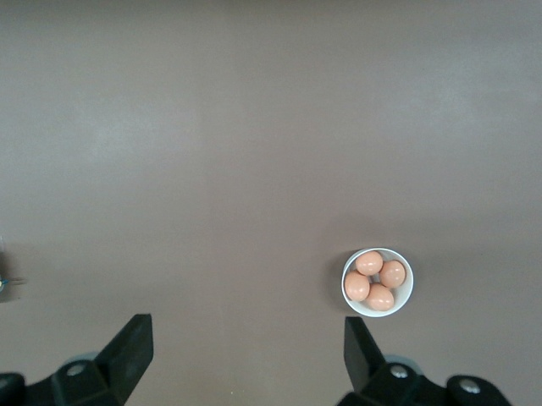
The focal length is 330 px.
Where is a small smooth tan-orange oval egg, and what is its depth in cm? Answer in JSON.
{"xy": [392, 274], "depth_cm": 54.0}
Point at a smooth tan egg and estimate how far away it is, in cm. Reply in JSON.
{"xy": [356, 282], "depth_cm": 53.5}
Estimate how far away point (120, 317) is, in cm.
59.7
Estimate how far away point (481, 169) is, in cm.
55.8
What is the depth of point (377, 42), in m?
0.53
